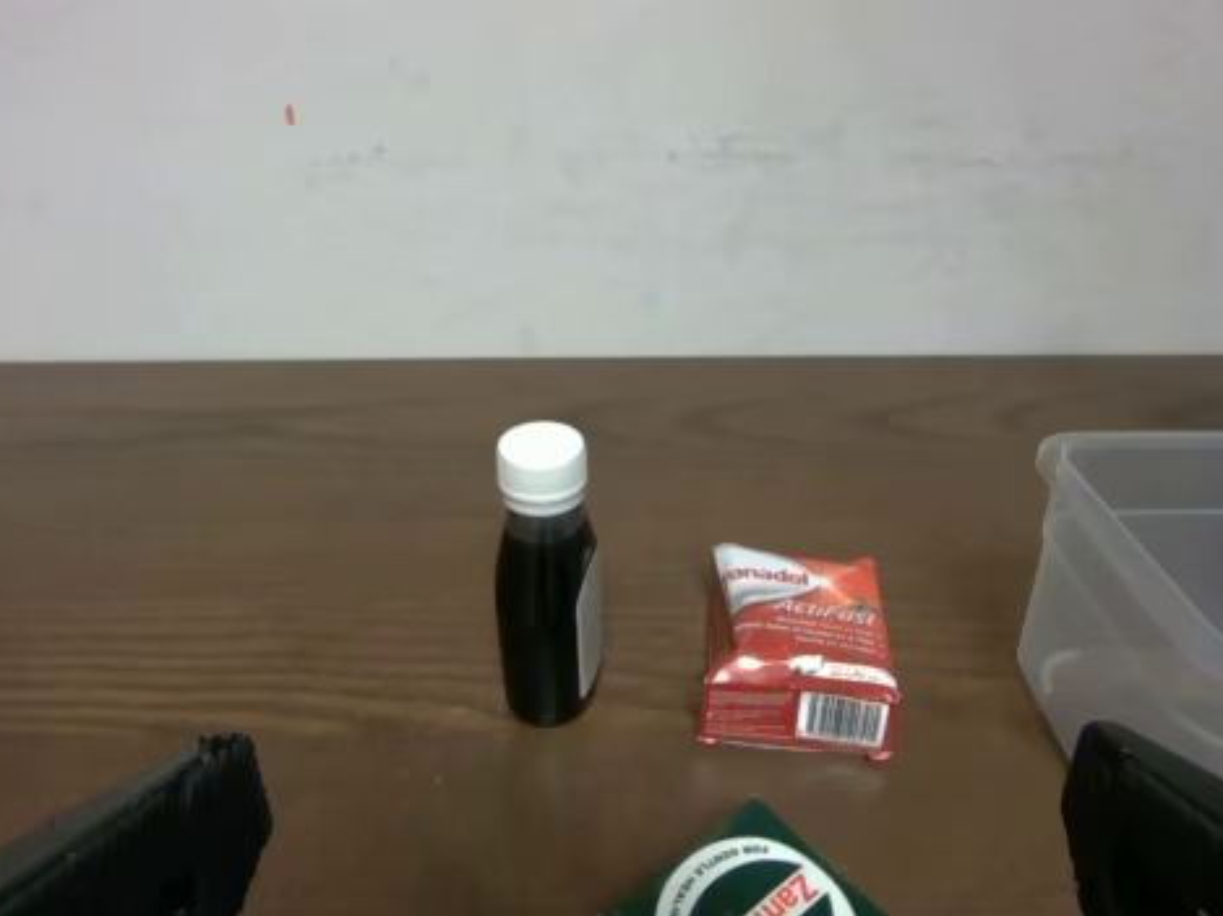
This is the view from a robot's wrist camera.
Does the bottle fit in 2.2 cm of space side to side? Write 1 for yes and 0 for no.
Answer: 0
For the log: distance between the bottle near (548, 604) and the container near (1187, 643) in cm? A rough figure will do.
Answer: ~19 cm
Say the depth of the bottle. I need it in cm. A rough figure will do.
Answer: ~29 cm
